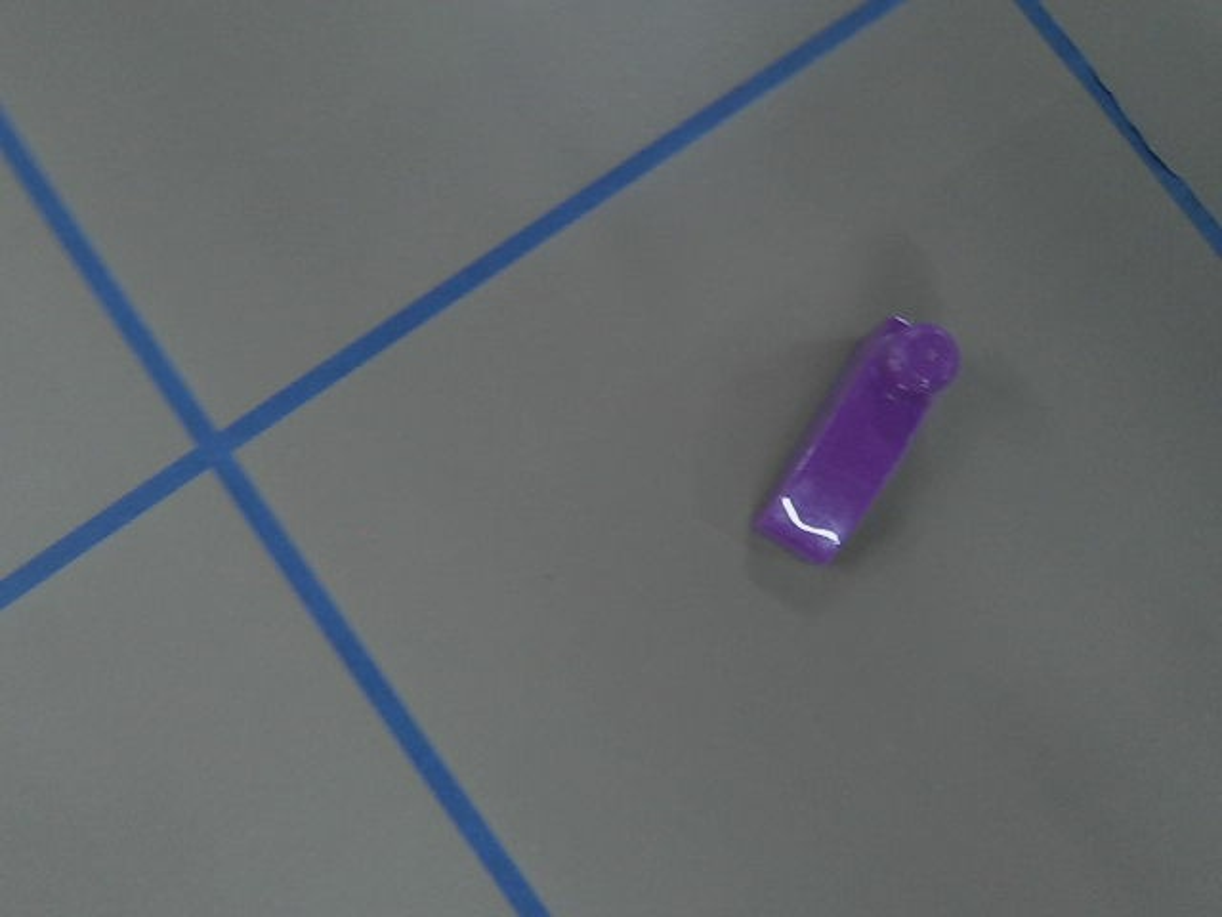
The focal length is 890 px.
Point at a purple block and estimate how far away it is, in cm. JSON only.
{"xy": [854, 444], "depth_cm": 34.4}
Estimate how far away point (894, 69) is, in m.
0.396
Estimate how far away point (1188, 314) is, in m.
0.389
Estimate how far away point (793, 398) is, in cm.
37.5
